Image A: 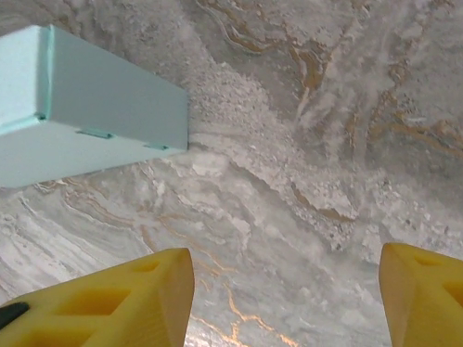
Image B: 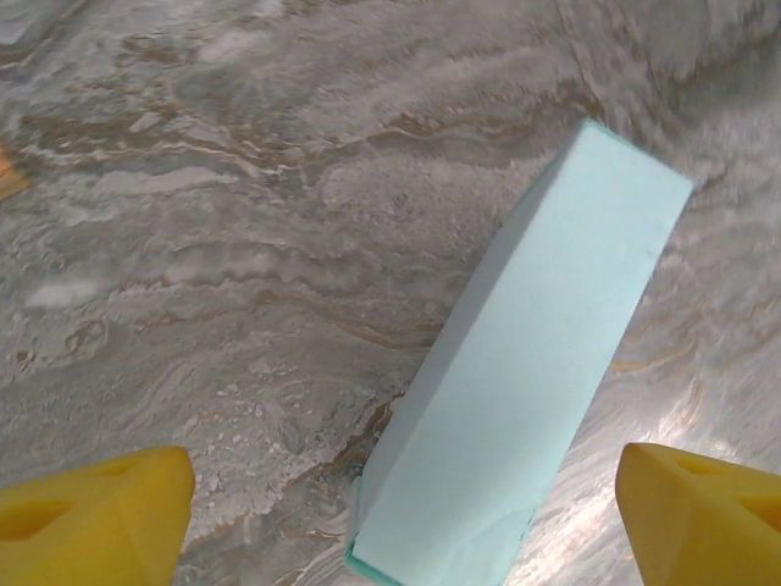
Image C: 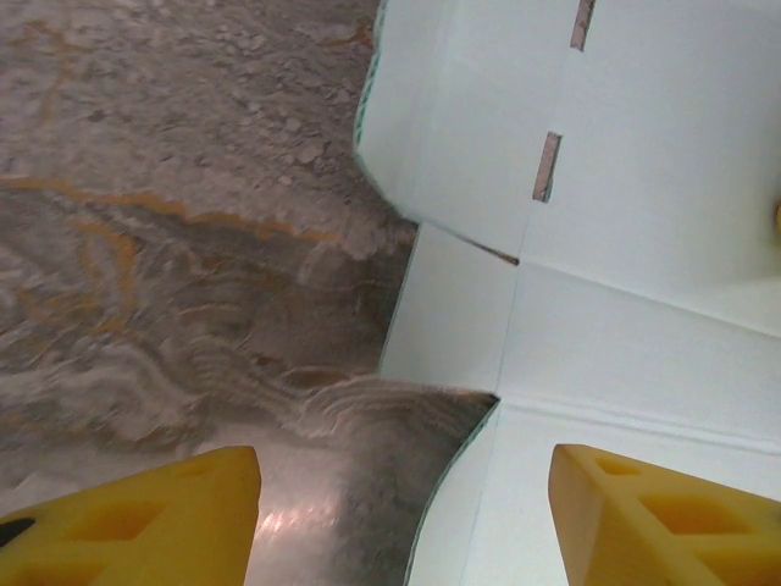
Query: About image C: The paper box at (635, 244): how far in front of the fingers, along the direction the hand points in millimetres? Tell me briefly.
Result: It's 75mm.
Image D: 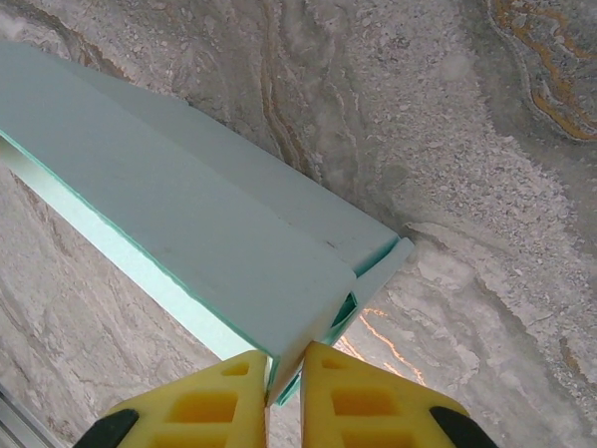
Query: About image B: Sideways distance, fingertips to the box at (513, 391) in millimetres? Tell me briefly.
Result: It comes to 31mm right.
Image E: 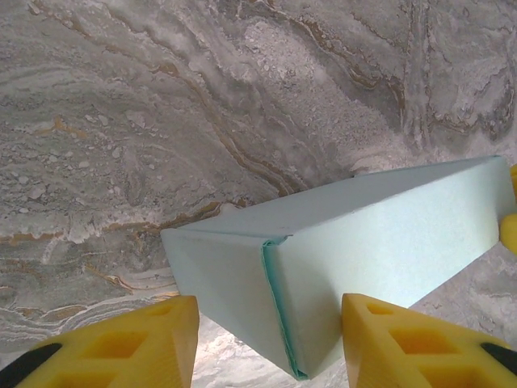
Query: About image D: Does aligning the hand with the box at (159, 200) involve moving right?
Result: No
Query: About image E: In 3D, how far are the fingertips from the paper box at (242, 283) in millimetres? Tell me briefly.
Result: About 13mm from the paper box at (242, 283).
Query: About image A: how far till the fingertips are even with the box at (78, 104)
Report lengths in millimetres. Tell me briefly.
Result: The box at (78, 104): 73mm.
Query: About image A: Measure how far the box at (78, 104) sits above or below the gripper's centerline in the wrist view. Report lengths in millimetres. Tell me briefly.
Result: Just 15mm up.
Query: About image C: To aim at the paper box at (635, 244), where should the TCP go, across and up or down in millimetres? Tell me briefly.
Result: About 73mm right and 21mm up.
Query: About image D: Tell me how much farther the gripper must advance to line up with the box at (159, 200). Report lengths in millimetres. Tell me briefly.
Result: About 35mm, forward only.
